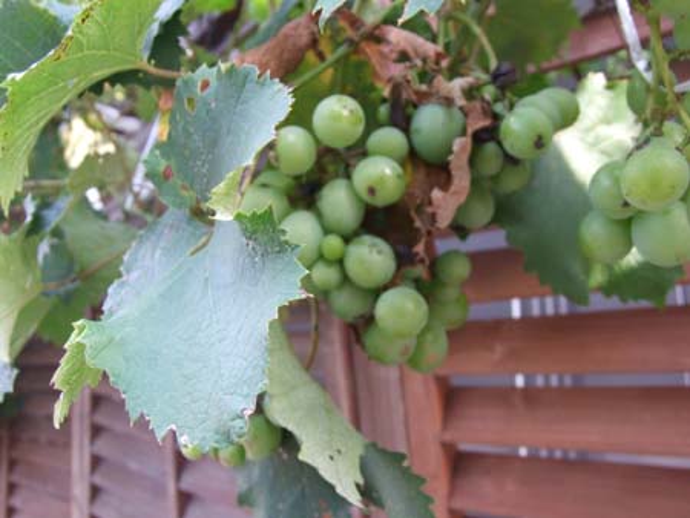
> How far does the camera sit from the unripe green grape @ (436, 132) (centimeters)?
About 34.6 cm
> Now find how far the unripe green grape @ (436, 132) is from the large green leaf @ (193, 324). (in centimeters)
About 10.3 cm
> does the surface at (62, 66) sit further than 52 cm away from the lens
No
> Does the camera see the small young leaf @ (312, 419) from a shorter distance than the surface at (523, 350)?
Yes
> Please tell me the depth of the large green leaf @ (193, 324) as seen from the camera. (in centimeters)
About 30.2 cm
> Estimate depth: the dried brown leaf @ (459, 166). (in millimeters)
About 342 mm
